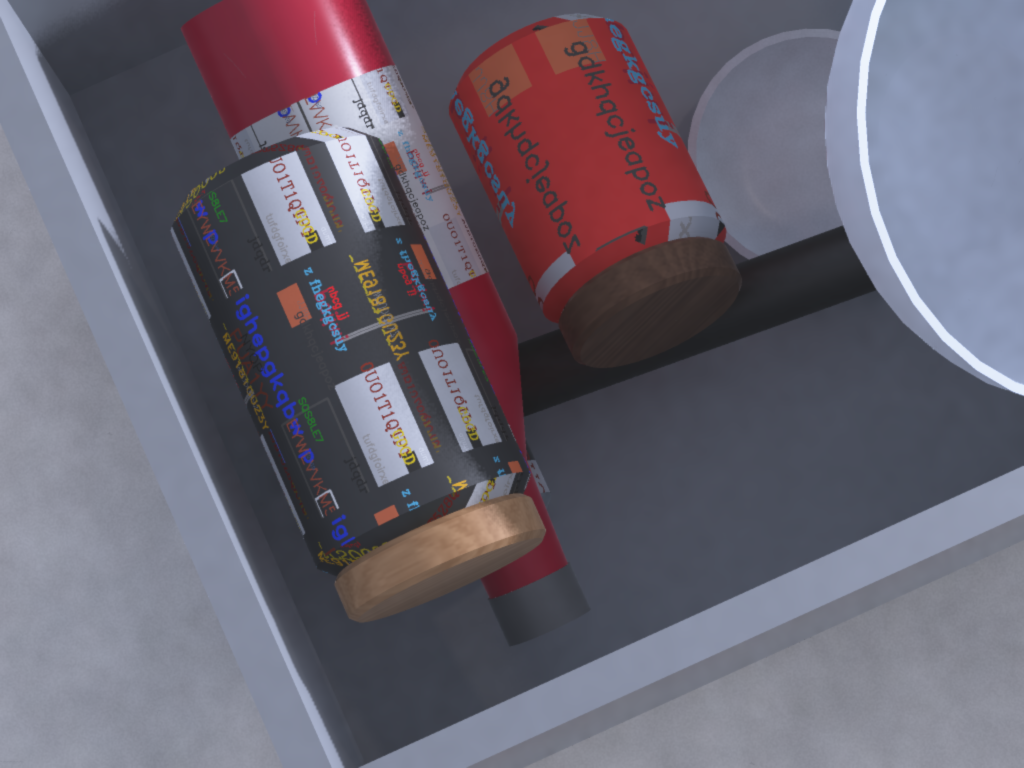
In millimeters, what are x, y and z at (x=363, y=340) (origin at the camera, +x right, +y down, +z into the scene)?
(-45, -13, 1033)

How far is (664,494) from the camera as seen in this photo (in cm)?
121.7

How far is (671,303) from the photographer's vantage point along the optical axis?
1120 mm

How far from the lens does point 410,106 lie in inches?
44.57

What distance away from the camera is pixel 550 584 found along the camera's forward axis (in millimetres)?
1129

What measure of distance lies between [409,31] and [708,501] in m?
0.201

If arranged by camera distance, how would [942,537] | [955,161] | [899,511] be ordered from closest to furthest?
[942,537], [955,161], [899,511]

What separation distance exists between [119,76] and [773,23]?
0.237 m

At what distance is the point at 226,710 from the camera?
1.212m

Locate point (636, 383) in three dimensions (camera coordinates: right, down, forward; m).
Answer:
(0.044, 0.000, 1.223)

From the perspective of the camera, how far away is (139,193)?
48.64 inches

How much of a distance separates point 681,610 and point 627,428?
0.221ft

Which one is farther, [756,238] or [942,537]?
[756,238]

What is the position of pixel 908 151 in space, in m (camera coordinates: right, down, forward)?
(0.126, -0.074, 1.094)

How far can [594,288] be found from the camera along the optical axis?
111.0cm

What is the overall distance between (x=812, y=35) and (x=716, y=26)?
0.040 meters

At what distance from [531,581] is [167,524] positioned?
16.0cm

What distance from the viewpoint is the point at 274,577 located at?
1154mm

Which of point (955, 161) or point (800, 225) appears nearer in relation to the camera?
point (955, 161)

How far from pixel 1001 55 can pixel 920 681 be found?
0.233 metres

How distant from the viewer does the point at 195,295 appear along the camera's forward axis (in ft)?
4.036

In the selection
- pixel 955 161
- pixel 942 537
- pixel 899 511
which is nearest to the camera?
pixel 942 537

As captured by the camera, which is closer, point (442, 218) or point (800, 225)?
point (442, 218)
